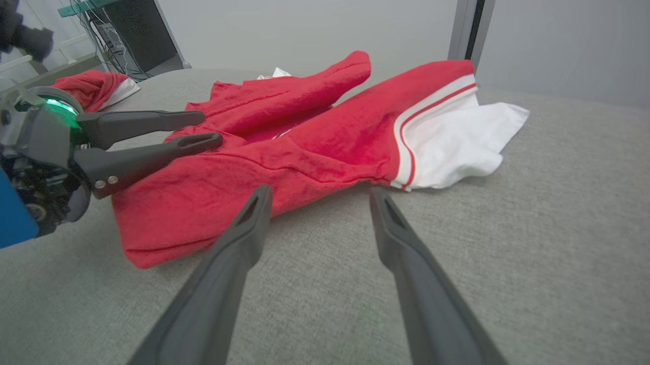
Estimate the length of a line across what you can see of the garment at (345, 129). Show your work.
Physical size: about 27.9 cm
Edge pixels: (125, 190), (474, 95)
Apparent size = sqrt((474 - 125)^2 + (190 - 95)^2) = 362 px
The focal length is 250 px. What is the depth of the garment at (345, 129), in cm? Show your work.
Distance = focal length * physical size / apparent size = 250 * 27.9 / 362 = 19.3 cm
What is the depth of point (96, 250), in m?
0.180
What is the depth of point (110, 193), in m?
0.139
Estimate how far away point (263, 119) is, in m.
0.193
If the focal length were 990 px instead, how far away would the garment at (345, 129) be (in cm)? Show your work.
Distance = focal length * physical size / apparent size = 990 * 27.9 / 362 = 76.3 cm
